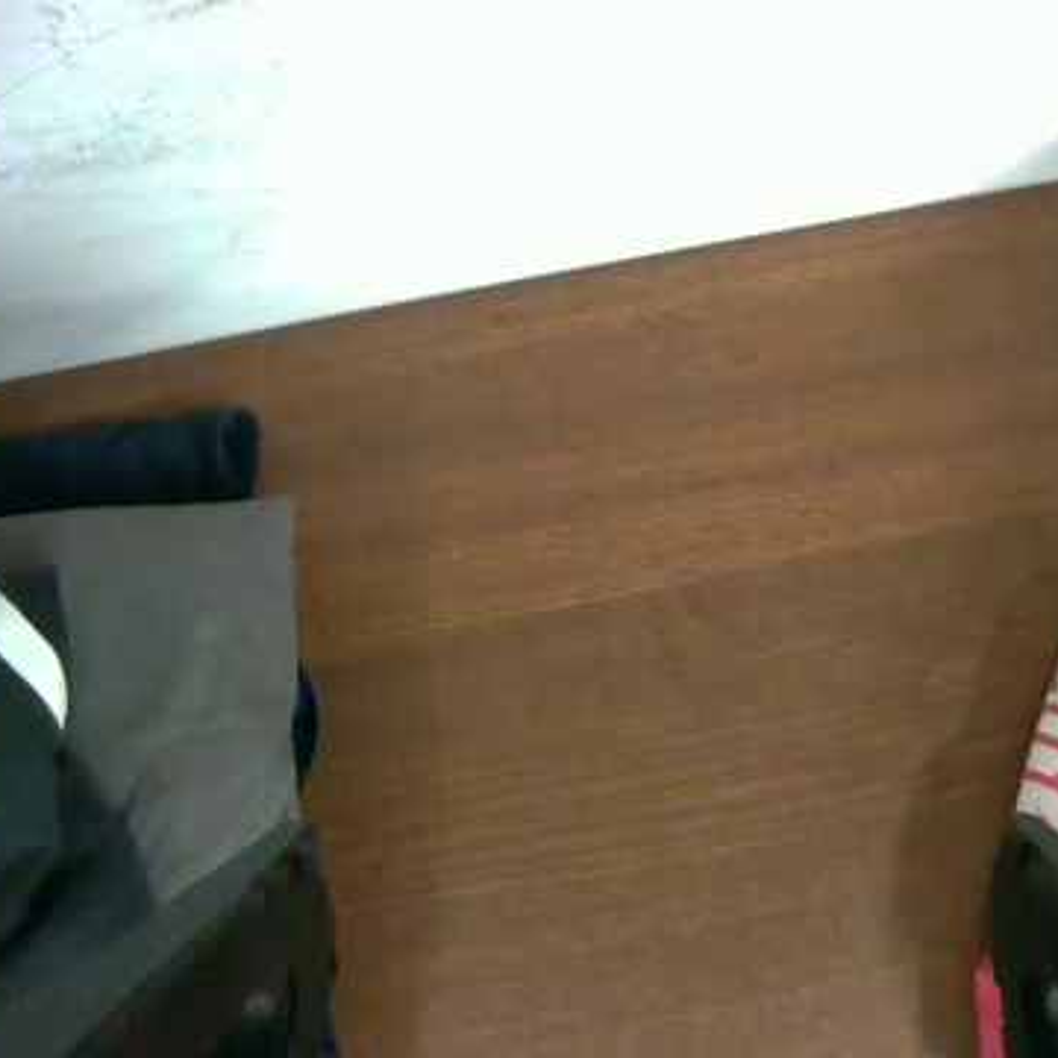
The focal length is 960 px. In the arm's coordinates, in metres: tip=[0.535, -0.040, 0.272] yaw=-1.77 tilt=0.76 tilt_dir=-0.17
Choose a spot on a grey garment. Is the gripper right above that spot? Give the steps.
Grey garment: at (171, 571)
Spot straight below the gripper: (679, 837)
Error right in the image ~ -0.169 m
Error up in the image ~ 0.083 m
Image right, in the arm's axes = (cos(yaw), sin(yaw)) = (cos(-1.77), sin(-1.77)) = (-0.198, -0.980)
Image up, in the arm's axes = (-sin(yaw), cos(yaw)) = (0.980, -0.198)
Move = error right * image right + error up * image up = -0.169 * (-0.198, -0.980) + 0.083 * (0.980, -0.198) = (0.115, 0.149) m
New position = tip + move = (0.535, -0.040) + (0.115, 0.149) = (0.650, 0.109) m
Distance to move = sqrt(0.115**2 + 0.149**2) = 0.188 m
Lined up (within 0.02 m)? 0.188 >= 0.02, so no
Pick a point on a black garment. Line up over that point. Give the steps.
Black garment: at (166, 459)
Spot straight below the gripper: (679, 837)
Error right in the image ~ -0.209 m
Error up in the image ~ 0.144 m
Image right, in the arm's axes = (cos(yaw), sin(yaw)) = (cos(-1.77), sin(-1.77)) = (-0.198, -0.980)
Image up, in the arm's axes = (-sin(yaw), cos(yaw)) = (0.980, -0.198)
Move = error right * image right + error up * image up = -0.209 * (-0.198, -0.980) + 0.144 * (0.980, -0.198) = (0.183, 0.176) m
New position = tip + move = (0.535, -0.040) + (0.183, 0.176) = (0.718, 0.136) m
Distance to move = sqrt(0.183**2 + 0.176**2) = 0.254 m
Lined up before moving (within 0.02 m)? 0.254 >= 0.02, so no
